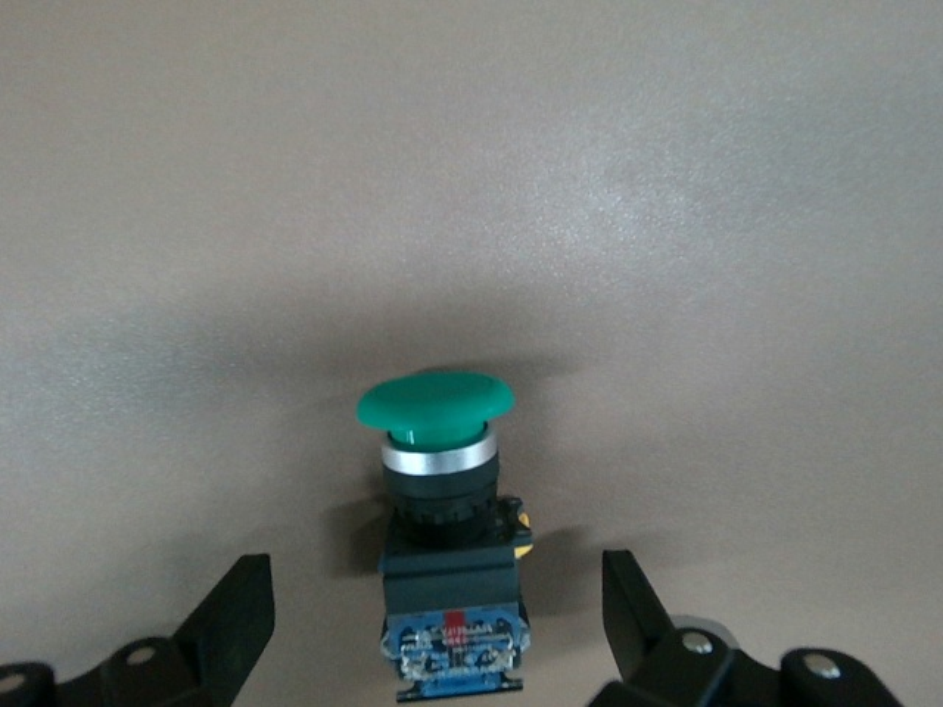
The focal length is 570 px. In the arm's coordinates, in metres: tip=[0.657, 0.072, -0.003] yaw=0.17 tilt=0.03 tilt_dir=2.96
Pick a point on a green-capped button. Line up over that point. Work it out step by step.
Green-capped button: at (442, 516)
Spot straight below the gripper: (437, 563)
Gap right in the image ~ 0.004 m
Gap up in the image ~ 0.021 m
Image right, in the arm's axes = (cos(yaw), sin(yaw)) = (cos(0.17), sin(0.17)) = (0.986, 0.169)
Image up, in the arm's axes = (-sin(yaw), cos(yaw)) = (-0.169, 0.986)
Move = gap right * image right + gap up * image up = 0.004 * (0.986, 0.169) + 0.021 * (-0.169, 0.986) = (0.000, 0.021) m
Goal = tip + move = (0.657, 0.072) + (0.000, 0.021) = (0.657, 0.093) m
Distance to move = sqrt(0.000**2 + 0.021**2) = 0.021 m
Lined up before the move (within 0.02 m)? 0.021 >= 0.02, so no
